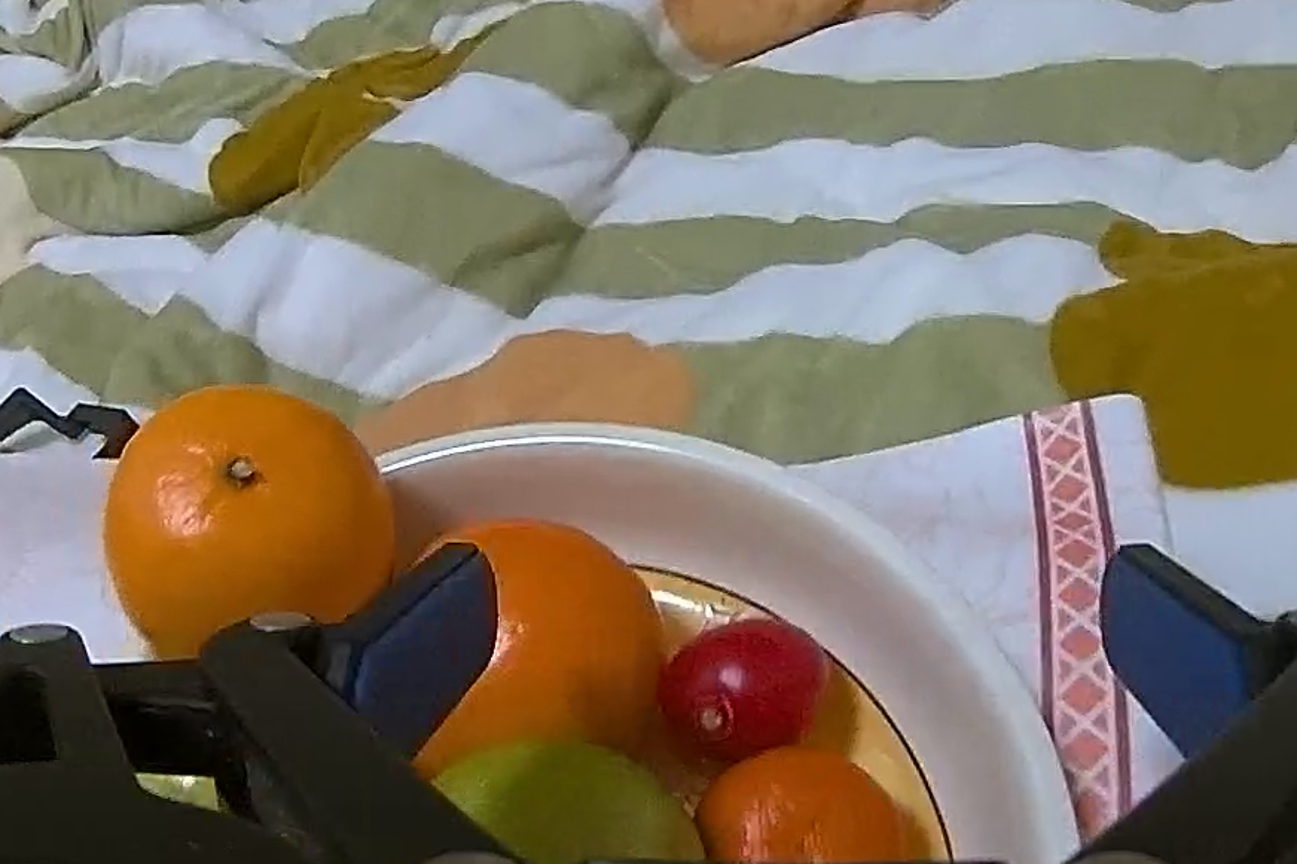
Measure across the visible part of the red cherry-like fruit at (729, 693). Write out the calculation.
Physical size ≈ 3.2 cm
Opposite edges: (663, 716), (829, 660)
Size in the image = sqrt((829 - 663)^2 + (716 - 660)^2) = 175 px
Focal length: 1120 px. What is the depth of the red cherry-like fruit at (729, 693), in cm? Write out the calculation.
Depth = focal length * physical size / size in the image = 1120 * 3.2 / 175 = 20.5 cm
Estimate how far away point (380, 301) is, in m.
0.54
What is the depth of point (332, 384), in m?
0.53
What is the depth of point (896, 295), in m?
0.48
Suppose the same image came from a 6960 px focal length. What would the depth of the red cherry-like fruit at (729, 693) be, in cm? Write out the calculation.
Depth = focal length * physical size / size in the image = 6960 * 3.2 / 175 = 127.3 cm
